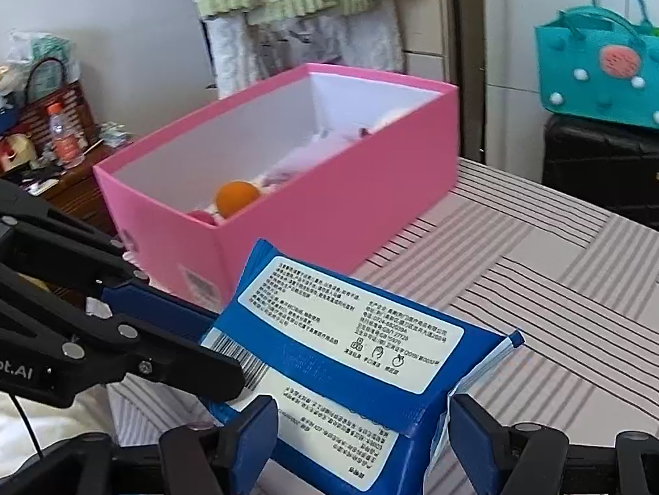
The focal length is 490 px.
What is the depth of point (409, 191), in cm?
42.9
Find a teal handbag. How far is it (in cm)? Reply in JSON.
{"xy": [609, 69], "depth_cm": 78.9}
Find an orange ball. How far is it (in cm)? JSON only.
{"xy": [236, 194], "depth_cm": 47.1}
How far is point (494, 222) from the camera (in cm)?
44.4
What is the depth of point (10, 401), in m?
0.618
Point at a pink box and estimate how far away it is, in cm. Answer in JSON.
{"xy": [335, 215], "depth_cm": 36.2}
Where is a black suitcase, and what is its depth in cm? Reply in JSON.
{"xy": [634, 173], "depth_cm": 86.5}
